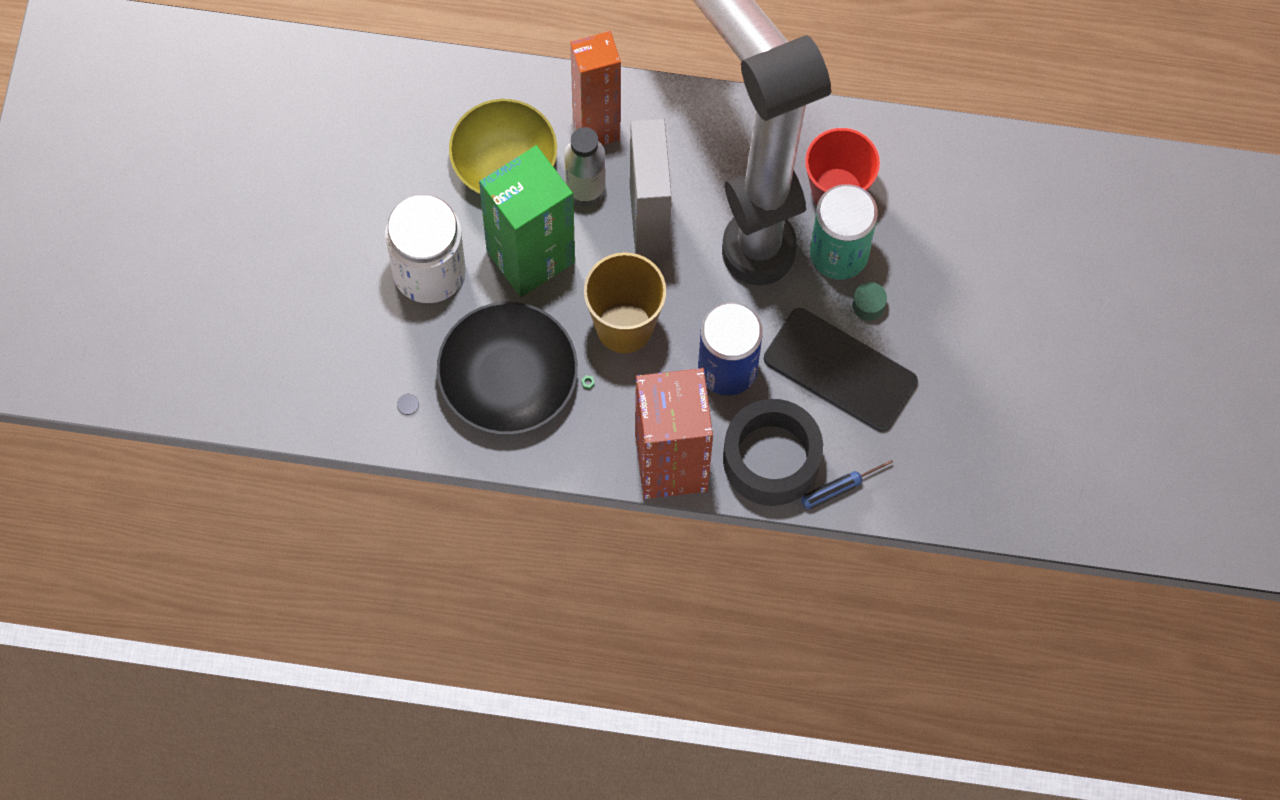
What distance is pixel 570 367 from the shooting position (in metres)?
3.227

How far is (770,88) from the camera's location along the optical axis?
9.247ft

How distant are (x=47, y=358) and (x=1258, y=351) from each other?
1337mm

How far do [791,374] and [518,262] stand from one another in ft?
1.072

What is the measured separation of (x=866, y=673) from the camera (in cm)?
404.6

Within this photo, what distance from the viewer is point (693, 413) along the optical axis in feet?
9.954

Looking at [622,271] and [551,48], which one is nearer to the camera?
[622,271]

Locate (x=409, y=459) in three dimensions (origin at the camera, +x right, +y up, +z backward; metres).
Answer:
(-0.251, -0.065, -3.215)

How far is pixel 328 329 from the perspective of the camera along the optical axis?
326.5cm

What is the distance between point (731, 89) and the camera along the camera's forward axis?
132.50 inches

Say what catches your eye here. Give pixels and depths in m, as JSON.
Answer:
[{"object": "box", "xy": [650, 189], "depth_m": 3.127}]

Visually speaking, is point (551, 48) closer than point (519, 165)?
No

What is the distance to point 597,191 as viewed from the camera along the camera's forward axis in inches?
129.45

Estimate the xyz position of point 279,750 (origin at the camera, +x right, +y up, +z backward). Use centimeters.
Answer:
(-36.2, -35.2, -296.1)

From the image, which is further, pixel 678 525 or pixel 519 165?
pixel 678 525

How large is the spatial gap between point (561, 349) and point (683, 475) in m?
0.214

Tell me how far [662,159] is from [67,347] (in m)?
0.694

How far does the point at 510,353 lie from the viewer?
3.253m
